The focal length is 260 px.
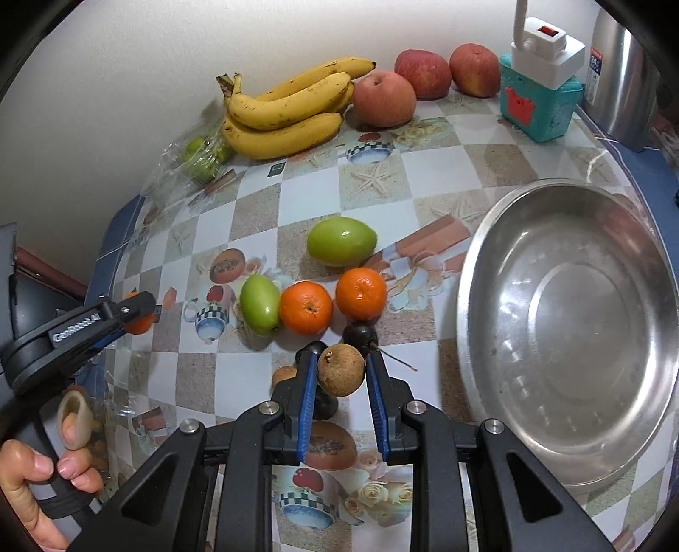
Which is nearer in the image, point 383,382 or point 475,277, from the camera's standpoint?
point 383,382

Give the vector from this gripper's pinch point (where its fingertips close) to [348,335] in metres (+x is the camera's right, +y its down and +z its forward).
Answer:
(0.005, -0.007, 0.046)

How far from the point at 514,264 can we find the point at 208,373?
28.8 centimetres

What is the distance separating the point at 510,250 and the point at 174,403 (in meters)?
0.36

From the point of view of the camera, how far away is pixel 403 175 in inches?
8.81

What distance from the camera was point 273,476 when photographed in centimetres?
17.2

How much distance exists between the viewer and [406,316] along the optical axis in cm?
18.5

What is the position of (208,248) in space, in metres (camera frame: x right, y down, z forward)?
(-0.157, -0.053, 0.283)

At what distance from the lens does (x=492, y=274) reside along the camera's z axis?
6.33 inches

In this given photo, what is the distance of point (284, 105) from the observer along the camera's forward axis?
23.8cm

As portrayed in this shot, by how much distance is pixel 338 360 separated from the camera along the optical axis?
120 millimetres

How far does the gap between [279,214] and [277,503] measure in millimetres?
275

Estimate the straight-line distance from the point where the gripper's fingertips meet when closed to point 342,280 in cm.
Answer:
6.5

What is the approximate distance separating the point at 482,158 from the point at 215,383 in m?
0.34

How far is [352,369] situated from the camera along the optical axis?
0.12 metres

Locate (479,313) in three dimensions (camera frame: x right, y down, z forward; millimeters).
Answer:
(92, 14, 152)

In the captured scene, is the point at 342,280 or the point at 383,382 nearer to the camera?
the point at 383,382

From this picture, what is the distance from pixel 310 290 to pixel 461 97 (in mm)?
320

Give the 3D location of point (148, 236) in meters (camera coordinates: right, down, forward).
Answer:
(-0.327, -0.095, 0.354)

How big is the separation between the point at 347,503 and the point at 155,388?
0.26 metres

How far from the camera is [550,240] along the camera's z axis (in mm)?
158

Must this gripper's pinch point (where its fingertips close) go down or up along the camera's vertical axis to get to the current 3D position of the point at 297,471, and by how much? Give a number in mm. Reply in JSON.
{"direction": "down", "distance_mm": 105}

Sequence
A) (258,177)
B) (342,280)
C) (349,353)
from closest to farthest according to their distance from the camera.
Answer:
(349,353) < (342,280) < (258,177)

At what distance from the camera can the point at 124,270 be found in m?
0.35

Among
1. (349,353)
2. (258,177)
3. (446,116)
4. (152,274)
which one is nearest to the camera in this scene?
(349,353)

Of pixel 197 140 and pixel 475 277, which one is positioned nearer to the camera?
pixel 475 277

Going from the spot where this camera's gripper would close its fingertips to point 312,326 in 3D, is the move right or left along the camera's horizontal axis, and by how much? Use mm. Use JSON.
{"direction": "left", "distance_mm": 19}
